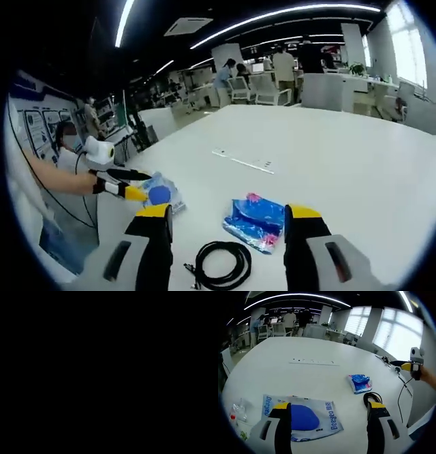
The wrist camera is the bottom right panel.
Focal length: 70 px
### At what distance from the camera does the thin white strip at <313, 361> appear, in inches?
15.3 inches

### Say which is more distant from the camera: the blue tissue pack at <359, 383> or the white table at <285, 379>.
the blue tissue pack

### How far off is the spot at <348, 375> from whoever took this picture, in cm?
32.6 centimetres

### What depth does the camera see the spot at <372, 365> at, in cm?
62.1 centimetres

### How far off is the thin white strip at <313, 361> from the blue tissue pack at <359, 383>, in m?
0.263 metres

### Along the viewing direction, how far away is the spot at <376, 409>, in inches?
2.9 inches

